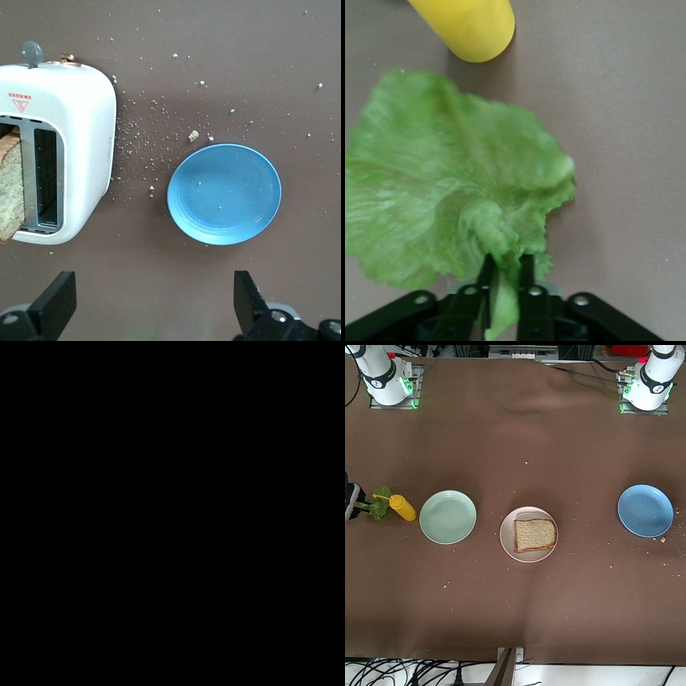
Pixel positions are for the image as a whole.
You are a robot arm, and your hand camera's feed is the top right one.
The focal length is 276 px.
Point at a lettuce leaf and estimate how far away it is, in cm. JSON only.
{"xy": [453, 188], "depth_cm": 15.7}
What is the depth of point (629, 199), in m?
0.155
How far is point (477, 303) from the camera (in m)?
0.112
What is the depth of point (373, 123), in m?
0.150
